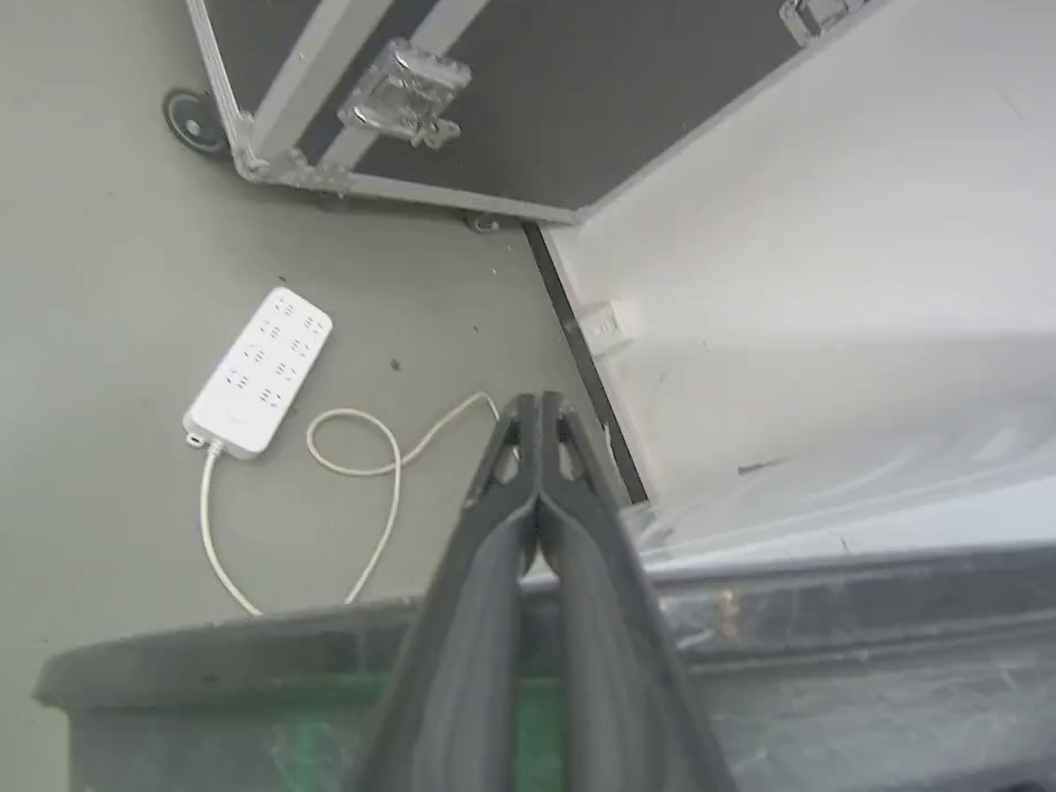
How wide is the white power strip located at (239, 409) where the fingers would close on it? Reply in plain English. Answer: Maybe 3.9 inches.
